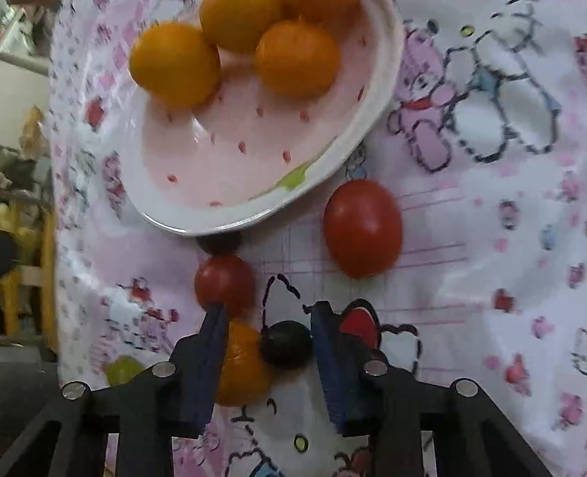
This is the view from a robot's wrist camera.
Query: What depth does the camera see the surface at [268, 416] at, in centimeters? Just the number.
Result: 13.7
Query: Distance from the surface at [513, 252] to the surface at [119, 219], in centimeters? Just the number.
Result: 24.5
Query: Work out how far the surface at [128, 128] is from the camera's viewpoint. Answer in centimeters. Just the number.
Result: 19.6
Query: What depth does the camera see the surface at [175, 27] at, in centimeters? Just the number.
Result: 14.9
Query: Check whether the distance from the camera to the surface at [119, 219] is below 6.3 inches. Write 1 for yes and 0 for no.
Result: 0
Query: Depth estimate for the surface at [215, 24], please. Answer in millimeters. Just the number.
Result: 145
